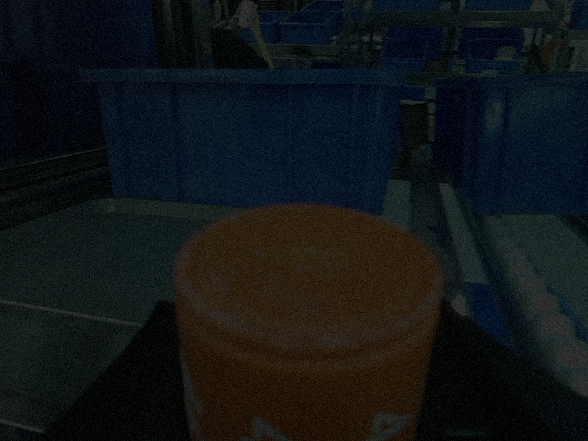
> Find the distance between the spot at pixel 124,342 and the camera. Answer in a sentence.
It's roughly 26.7 centimeters from the lens.
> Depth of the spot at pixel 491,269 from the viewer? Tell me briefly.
Maybe 45.3 centimeters.
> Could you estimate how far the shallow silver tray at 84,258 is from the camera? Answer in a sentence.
It's 41.3 centimeters away.
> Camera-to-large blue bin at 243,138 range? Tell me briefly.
Somewhere near 49.9 centimeters.
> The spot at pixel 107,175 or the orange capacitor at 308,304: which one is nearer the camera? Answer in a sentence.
The orange capacitor at 308,304 is closer.
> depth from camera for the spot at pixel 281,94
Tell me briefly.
Approximately 47.4 centimeters.
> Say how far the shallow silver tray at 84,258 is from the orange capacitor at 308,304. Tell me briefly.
Looks like 39.0 centimeters.
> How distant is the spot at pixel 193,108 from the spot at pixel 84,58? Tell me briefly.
Roughly 50.1 centimeters in a straight line.
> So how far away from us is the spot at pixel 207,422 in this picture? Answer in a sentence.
The depth is 7.9 centimeters.
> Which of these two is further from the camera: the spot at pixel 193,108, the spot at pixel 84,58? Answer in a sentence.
The spot at pixel 84,58 sits farther back.
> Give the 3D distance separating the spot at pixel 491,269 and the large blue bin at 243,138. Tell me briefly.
Estimated: 29.0 centimeters.
